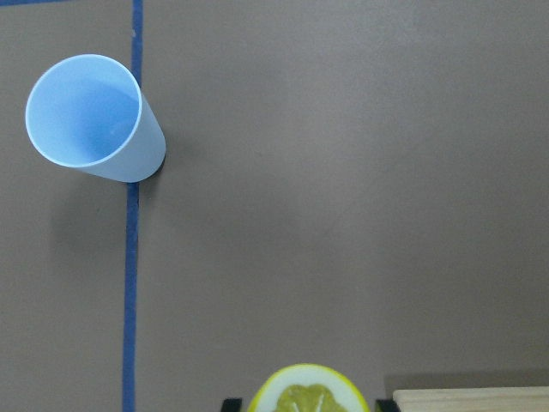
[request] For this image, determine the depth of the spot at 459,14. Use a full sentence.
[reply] From the lens, the spot at 459,14 is about 0.347 m away.
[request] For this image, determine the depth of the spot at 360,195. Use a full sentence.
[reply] From the lens, the spot at 360,195 is about 0.323 m away.
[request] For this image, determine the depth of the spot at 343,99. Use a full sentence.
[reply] From the lens, the spot at 343,99 is about 0.338 m away.
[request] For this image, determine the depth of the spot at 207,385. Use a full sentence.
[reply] From the lens, the spot at 207,385 is about 0.300 m away.
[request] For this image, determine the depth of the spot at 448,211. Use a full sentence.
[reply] From the lens, the spot at 448,211 is about 0.317 m away.
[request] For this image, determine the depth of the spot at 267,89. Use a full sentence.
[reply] From the lens, the spot at 267,89 is about 0.342 m away.
